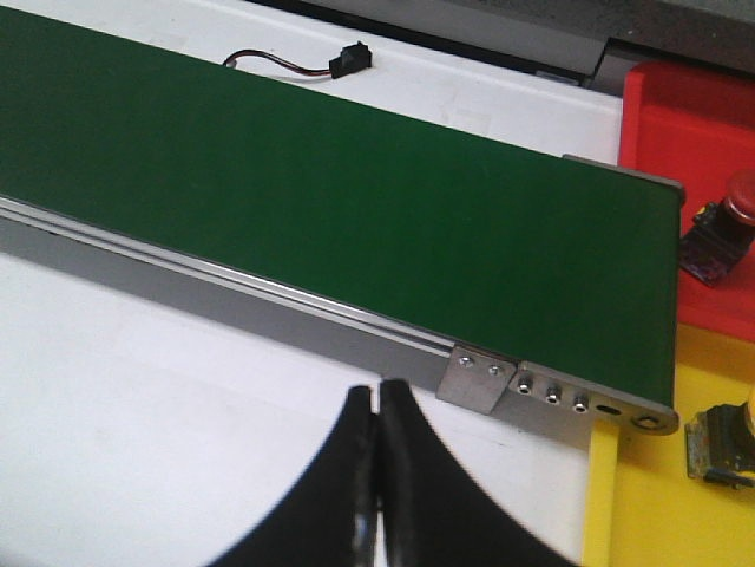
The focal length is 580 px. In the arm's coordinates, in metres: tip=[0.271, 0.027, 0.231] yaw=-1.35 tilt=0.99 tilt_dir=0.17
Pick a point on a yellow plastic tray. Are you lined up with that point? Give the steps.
Yellow plastic tray: pixel (649, 516)
Spot straight below the gripper: below the picture
Gap right in the picture ≈ 0.159 m
Gap up in the picture ≈ 0.036 m
Picture right, in the arm's axes = (cos(yaw), sin(yaw)) = (cos(-1.35), sin(-1.35)) = (0.219, -0.976)
Picture up, in the arm's axes = (-sin(yaw), cos(yaw)) = (0.976, 0.219)
Move = gap right × picture right + gap up × picture up = 0.159 × (0.219, -0.976) + 0.036 × (0.976, 0.219) = (0.070, -0.147) m
Goal = tip + move = (0.271, 0.027) + (0.070, -0.147) = (0.341, -0.120) m
Length of the move = √(0.070² + (-0.147)²) = 0.163 m
Lined up (within 0.02 m)? 0.163 ≥ 0.02, so no
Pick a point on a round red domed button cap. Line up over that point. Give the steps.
Round red domed button cap: pixel (740, 186)
Spot straight below the gripper: below the picture
Gap right in the picture ≈ 0.229 m
Gap up in the picture ≈ 0.208 m
Picture right, in the arm's axes = (cos(yaw), sin(yaw)) = (cos(-1.35), sin(-1.35)) = (0.219, -0.976)
Picture up, in the arm's axes = (-sin(yaw), cos(yaw)) = (0.976, 0.219)
Move = gap right × picture right + gap up × picture up = 0.229 × (0.219, -0.976) + 0.208 × (0.976, 0.219) = (0.253, -0.178) m
Goal = tip + move = (0.271, 0.027) + (0.253, -0.178) = (0.524, -0.151) m
Length of the move = √(0.253² + (-0.178)²) = 0.309 m
Lined up already (within 0.02 m)? 0.309 ≥ 0.02, so no
